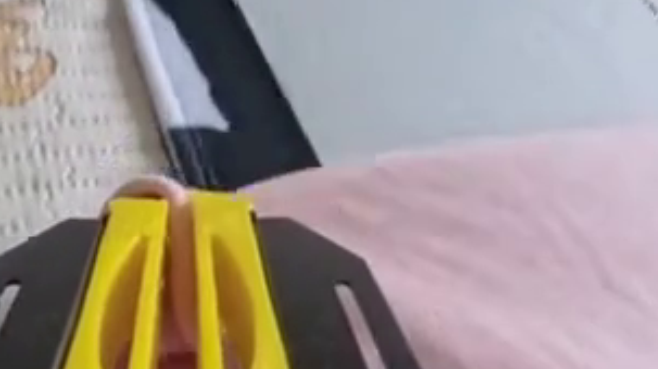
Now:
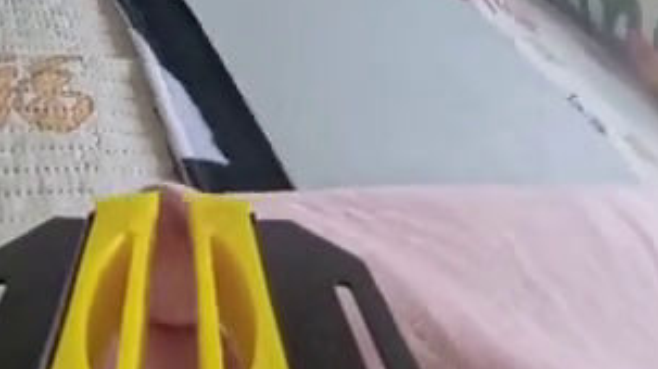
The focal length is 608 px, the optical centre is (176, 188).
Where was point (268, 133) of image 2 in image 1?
[281, 80]
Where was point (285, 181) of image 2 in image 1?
[303, 146]
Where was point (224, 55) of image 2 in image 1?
out of view
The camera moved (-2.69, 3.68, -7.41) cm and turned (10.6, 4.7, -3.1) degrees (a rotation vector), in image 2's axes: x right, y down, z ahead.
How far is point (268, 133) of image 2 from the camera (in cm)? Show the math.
In image 1: (281, 80)
Lens distortion: small
Without the rotation = (281, 80) rotated by (-10.6, -4.7, 3.1) degrees = (232, 198)
Shift in y = 198 − 133 = 65 px
Pixels from centre = 198 − 188 = 10 px
Depth = (focal length × move down − pixels from centre × move ahead) / shift = (608 × 3.68 − 10 × (-7.41)) / 65 = (2237.44 − (-74.1)) / 65 = 2311.54 / 65 = 35.6 cm
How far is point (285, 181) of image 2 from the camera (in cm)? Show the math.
In image 1: (303, 146)
Lens distortion: small
Without the rotation = (303, 146) rotated by (-10.6, -4.7, 3.1) degrees = (251, 264)
Shift in y = 264 − 181 = 83 px
Pixels from centre = 264 − 188 = 76 px
Depth = (focal length × move down − pixels from centre × move ahead) / shift = (608 × 3.68 − 76 × (-7.41)) / 83 = (2237.44 − (-563.16)) / 83 = 2800.6 / 83 = 33.7 cm
